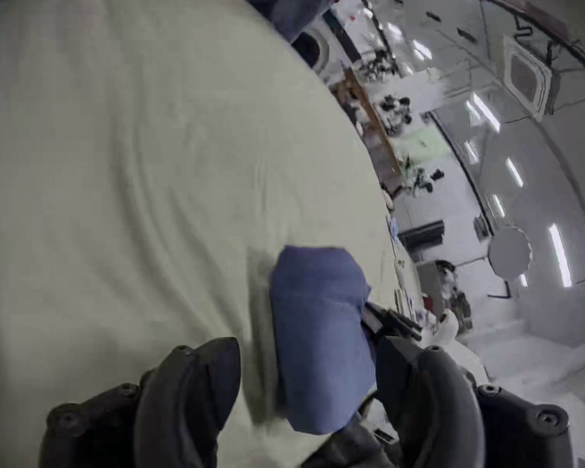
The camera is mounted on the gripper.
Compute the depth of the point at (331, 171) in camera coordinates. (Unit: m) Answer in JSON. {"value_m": 0.44}
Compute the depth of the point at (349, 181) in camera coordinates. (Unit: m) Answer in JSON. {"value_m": 0.55}
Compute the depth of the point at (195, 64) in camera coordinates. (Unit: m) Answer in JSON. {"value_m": 0.18}
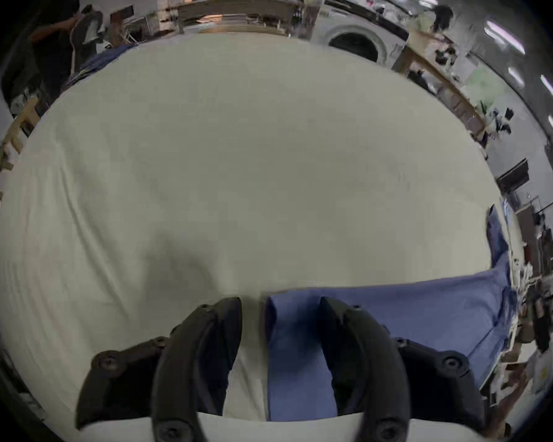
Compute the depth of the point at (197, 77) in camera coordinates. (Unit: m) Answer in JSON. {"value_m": 0.19}
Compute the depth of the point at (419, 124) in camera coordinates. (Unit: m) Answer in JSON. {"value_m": 0.22}
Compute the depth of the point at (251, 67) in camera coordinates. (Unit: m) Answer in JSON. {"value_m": 0.21}
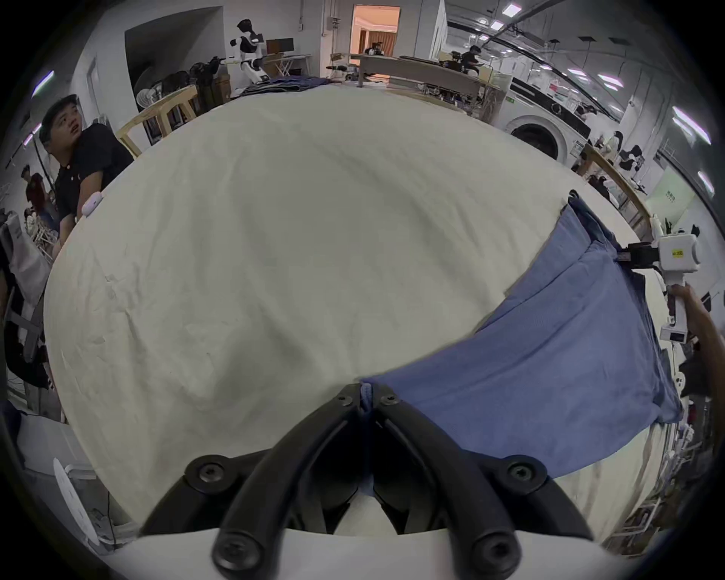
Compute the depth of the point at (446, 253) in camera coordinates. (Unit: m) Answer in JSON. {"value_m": 0.17}
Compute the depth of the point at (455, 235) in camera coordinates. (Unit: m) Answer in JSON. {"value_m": 0.18}
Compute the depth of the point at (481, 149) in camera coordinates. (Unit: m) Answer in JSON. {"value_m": 0.33}
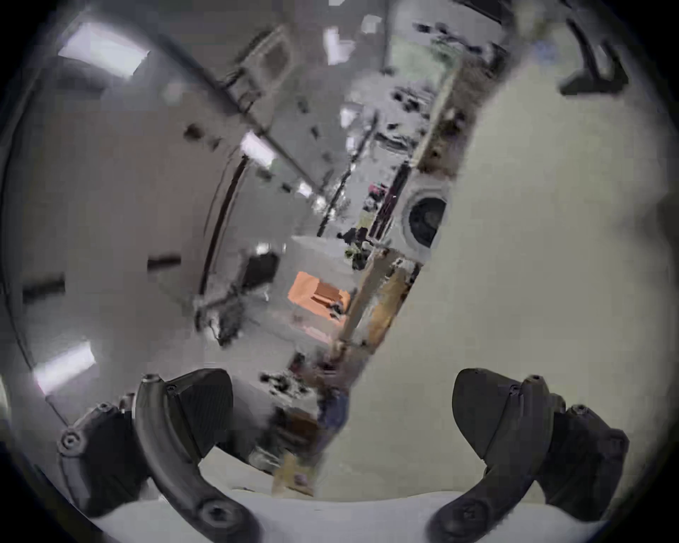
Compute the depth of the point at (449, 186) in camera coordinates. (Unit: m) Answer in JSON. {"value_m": 1.18}
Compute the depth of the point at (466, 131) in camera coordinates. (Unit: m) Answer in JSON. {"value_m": 2.56}
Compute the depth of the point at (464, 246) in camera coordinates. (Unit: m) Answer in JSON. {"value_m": 0.53}
